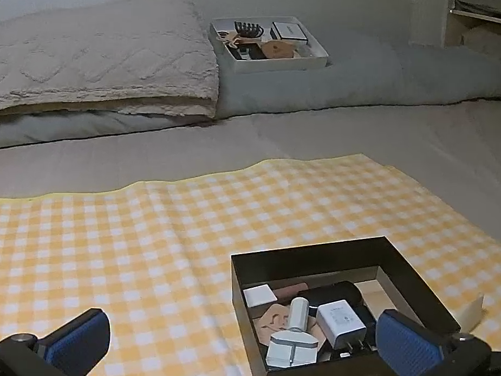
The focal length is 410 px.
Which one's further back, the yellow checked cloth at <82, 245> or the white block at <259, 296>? Given the yellow checked cloth at <82, 245> and the white block at <259, 296>, the farther one from the lens is the yellow checked cloth.
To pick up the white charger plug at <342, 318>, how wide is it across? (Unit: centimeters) To fit around the white charger plug at <342, 318>, the fingers should spread 3.8 cm.
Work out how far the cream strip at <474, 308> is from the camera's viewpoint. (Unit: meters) Relative to the camera, the cream strip at <474, 308> sits at a depth of 0.419 m.
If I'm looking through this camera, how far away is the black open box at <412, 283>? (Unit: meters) The range from the camera to the black open box at <412, 283> is 0.420 m.
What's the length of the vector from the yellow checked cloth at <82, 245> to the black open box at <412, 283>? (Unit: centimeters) The actual distance between the yellow checked cloth at <82, 245> and the black open box at <412, 283> is close to 45.4 cm.
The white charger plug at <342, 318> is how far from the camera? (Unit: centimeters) In this image, the depth of the white charger plug at <342, 318> is roughly 38.9 cm.
